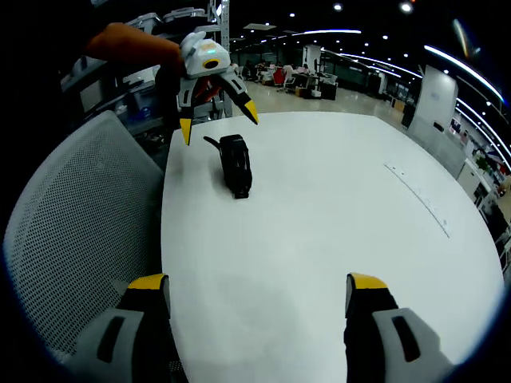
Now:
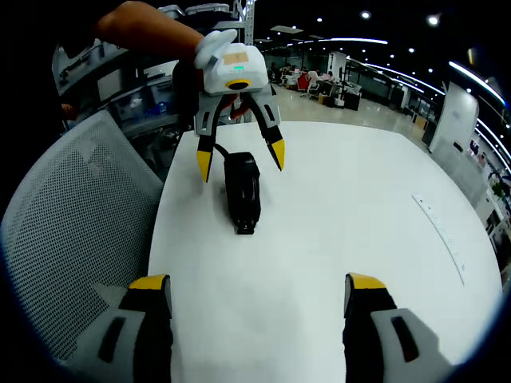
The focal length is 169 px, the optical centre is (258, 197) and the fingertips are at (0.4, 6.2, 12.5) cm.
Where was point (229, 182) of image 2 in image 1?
[224, 158]
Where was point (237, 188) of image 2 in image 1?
[232, 161]
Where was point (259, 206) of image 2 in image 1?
[251, 175]
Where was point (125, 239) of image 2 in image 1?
[132, 230]
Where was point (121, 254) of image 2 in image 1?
[128, 244]
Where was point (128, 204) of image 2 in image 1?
[134, 196]
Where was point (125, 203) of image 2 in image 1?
[131, 195]
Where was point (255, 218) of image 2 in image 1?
[248, 184]
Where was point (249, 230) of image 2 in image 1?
[244, 194]
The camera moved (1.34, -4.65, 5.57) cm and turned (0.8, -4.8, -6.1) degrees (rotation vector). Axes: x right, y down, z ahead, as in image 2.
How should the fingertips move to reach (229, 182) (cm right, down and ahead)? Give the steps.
In image 1: (224, 158)
Lens distortion: small
Without the rotation = (224, 158) rotated by (-0.8, 4.8, 6.1) degrees = (243, 158)
Shift in y = 158 - 182 = -24 px
Pixels from centre = 158 - 197 = -39 px
Depth = (focal length · move down - pixels from centre · move ahead) / shift = (169 · (-4.65) - (-39) · 5.57) / (-24) = (-785.85 - (-217.23)) / (-24) = -568.62 / (-24) = 23.7 cm
Right of the camera = (x - centre x) · depth / focal length = (229 - 258) · 23.7 / 169 = -4.1 cm
Down from the camera = (y - centre y) · depth / focal length = (182 - 197) · 23.7 / 169 = -2.1 cm
Offset = (right, down, depth) - fingertips = (-4.1, -2.1, 23.7) - (0.4, 6.2, 12.5) = (-4.5, -8.3, 11.2) cm
Between the fingers? no
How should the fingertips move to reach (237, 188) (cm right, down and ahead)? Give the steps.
In image 1: (232, 161)
Lens distortion: small
Without the rotation = (232, 161) rotated by (-0.8, 4.8, 6.1) degrees = (250, 162)
Shift in y = 162 - 188 = -26 px
Pixels from centre = 162 - 197 = -35 px
Depth = (focal length · move down - pixels from centre · move ahead) / shift = (169 · (-4.65) - (-35) · 5.57) / (-26) = (-785.85 - (-194.95)) / (-26) = -590.9 / (-26) = 22.7 cm
Right of the camera = (x - centre x) · depth / focal length = (237 - 258) · 22.7 / 169 = -2.8 cm
Down from the camera = (y - centre y) · depth / focal length = (188 - 197) · 22.7 / 169 = -1.2 cm
Offset = (right, down, depth) - fingertips = (-2.8, -1.2, 22.7) - (0.4, 6.2, 12.5) = (-3.2, -7.4, 10.2) cm
Between the fingers? no
